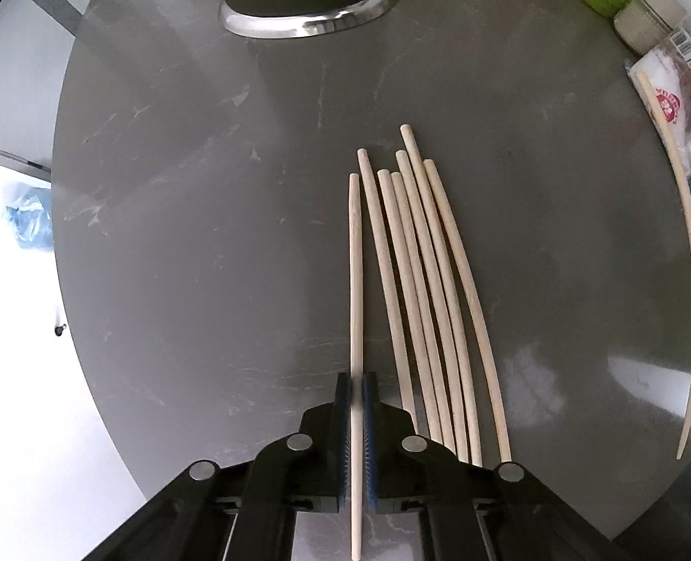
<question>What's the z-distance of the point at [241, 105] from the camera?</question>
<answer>13.5 cm</answer>
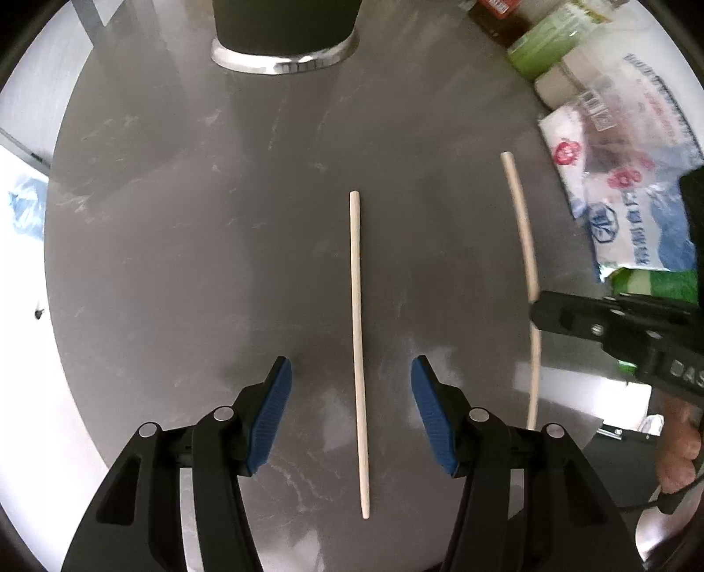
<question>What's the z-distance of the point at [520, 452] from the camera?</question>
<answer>6.1 cm</answer>
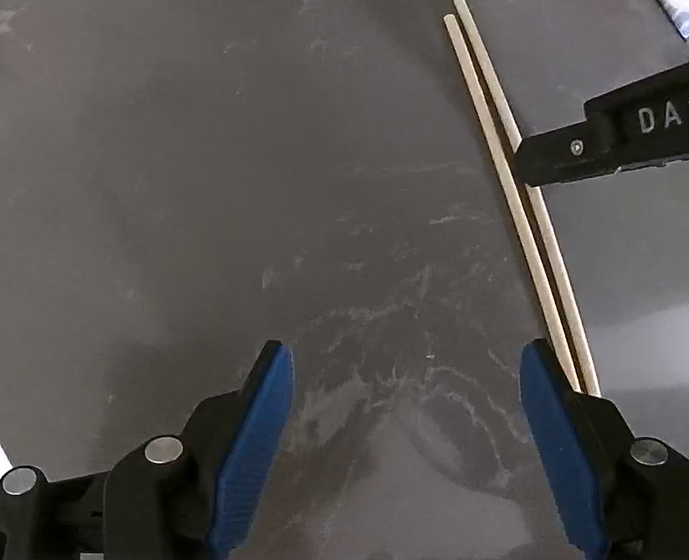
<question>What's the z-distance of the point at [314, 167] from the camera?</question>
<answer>16.9 cm</answer>
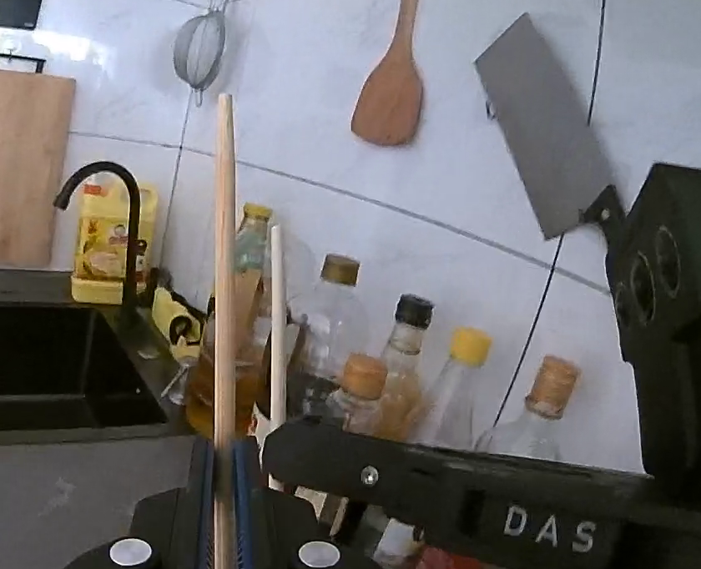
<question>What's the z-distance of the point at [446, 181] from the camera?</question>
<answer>48.5 cm</answer>
